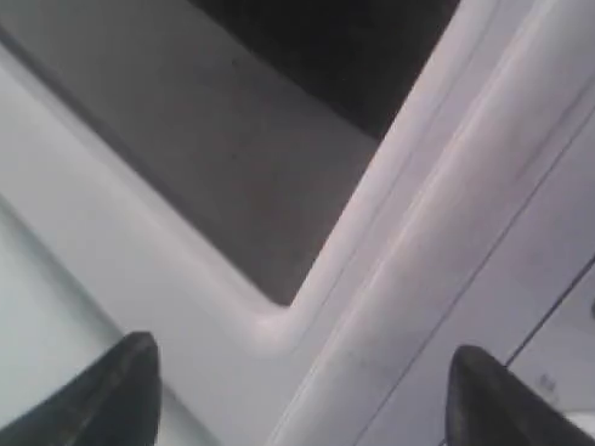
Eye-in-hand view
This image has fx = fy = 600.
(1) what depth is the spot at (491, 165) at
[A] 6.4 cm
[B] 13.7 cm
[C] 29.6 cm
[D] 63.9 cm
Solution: [B]
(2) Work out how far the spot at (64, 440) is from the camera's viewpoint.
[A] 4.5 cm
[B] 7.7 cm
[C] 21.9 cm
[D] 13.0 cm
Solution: [B]
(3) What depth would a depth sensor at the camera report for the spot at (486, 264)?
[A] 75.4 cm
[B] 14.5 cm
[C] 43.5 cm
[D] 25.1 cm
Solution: [B]
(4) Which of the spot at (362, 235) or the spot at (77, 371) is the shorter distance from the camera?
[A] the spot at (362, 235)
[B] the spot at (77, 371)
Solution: [A]
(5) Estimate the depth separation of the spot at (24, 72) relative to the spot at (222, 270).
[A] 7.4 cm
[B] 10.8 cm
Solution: [A]
